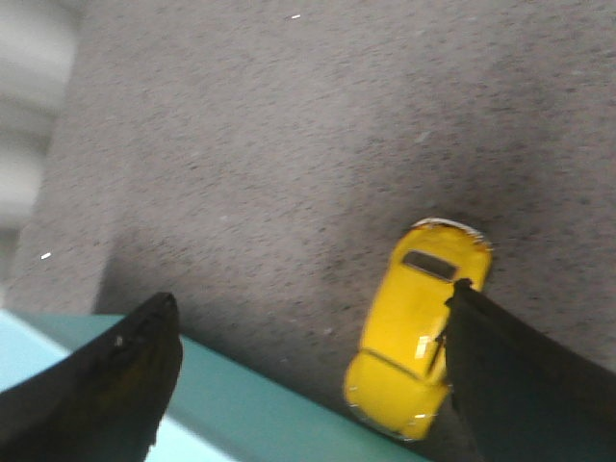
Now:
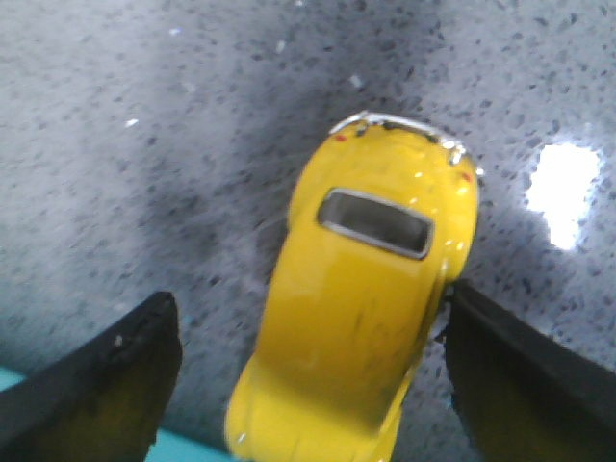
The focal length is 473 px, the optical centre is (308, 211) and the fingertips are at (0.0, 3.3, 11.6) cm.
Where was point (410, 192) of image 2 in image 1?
[449, 253]
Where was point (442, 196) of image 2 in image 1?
[466, 257]
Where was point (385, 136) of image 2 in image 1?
[440, 228]
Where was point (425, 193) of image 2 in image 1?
[457, 254]
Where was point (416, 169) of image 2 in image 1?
[454, 244]
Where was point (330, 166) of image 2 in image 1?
[410, 237]
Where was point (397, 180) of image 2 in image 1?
[443, 248]
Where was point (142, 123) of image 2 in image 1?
[318, 221]
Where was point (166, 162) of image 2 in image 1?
[328, 241]
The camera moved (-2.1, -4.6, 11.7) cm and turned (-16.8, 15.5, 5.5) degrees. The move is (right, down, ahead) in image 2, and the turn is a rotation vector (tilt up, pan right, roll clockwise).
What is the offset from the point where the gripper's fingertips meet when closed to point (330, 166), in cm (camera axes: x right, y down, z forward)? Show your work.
Match in image 1: (410, 237)
Lens distortion: small
Corrected for the turn = (410, 237) rotated by (16.8, -15.5, -5.5) degrees = (276, 93)
Parallax in y = 93 - 166 = -73 px
Pixels from centre = 93 - 211 = -118 px
Depth = (focal length × move down - pixels from centre × move ahead) / parallax = (473 × (-4.6) - (-118) × 11.7) / (-73) = (-2175.8 - (-1380.6)) / (-73) = -795.2 / (-73) = 10.9 cm
Right of the camera = (x - centre x) × depth / focal length = (330 - 308) × 10.9 / 473 = 0.5 cm
Down from the camera = (y - centre y) × depth / focal length = (166 - 211) × 10.9 / 473 = -1.0 cm
Offset = (right, down, depth) - fingertips = (0.5, -1.0, 10.9) - (0.0, 3.3, 11.6) = (0.5, -4.3, -0.7) cm
Between the fingers? no
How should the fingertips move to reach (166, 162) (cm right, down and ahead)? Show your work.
Match in image 1: (328, 241)
Lens distortion: small
Corrected for the turn = (328, 241) rotated by (16.8, -15.5, -5.5) degrees = (192, 103)
Parallax in y = 103 - 162 = -59 px
Pixels from centre = 103 - 211 = -108 px
Depth = (focal length × move down - pixels from centre × move ahead) / parallax = (473 × (-4.6) - (-108) × 11.7) / (-59) = (-2175.8 - (-1263.6)) / (-59) = -912.2 / (-59) = 15.5 cm
Right of the camera = (x - centre x) × depth / focal length = (166 - 308) × 15.5 / 473 = -4.7 cm
Down from the camera = (y - centre y) × depth / focal length = (162 - 211) × 15.5 / 473 = -1.6 cm
Offset = (right, down, depth) - fingertips = (-4.7, -1.6, 15.5) - (0.0, 3.3, 11.6) = (-4.7, -4.9, 3.9) cm
Between the fingers? no
